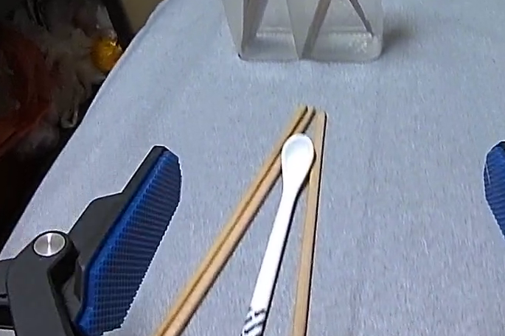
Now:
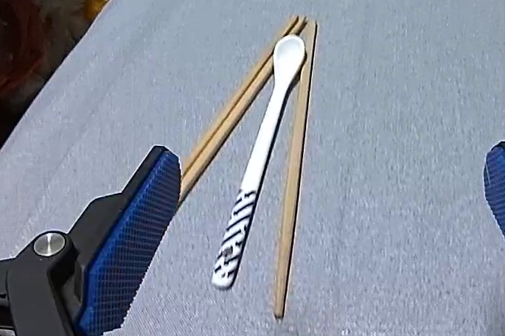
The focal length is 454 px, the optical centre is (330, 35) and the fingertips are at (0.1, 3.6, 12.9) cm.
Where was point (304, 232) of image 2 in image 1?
out of view
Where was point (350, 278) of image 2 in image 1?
out of view
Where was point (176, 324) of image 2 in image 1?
out of view
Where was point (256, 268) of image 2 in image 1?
out of view
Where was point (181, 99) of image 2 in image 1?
[188, 200]
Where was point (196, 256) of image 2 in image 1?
out of view
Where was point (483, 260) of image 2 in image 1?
out of view
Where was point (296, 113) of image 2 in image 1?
[305, 222]
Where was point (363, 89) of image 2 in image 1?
[373, 195]
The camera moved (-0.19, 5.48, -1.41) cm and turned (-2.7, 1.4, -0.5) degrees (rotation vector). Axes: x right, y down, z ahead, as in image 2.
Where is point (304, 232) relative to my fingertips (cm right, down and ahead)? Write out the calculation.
In image 1: out of view, so can't triangulate
Depth ≈ 21.3 cm
Right of the camera ≈ -1.3 cm
Down from the camera ≈ 9.9 cm
Offset = (right, down, depth) - fingertips = (-1.3, 9.9, 21.3) - (0.1, 3.6, 12.9) = (-1.4, 6.3, 8.4) cm
Between the fingers? no
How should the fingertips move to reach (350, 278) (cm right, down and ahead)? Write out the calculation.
In image 1: out of view, so can't triangulate
Depth ≈ 18.8 cm
Right of the camera ≈ 0.9 cm
Down from the camera ≈ 11.3 cm
Offset = (right, down, depth) - fingertips = (0.9, 11.3, 18.8) - (0.1, 3.6, 12.9) = (0.8, 7.7, 5.9) cm
Between the fingers? no
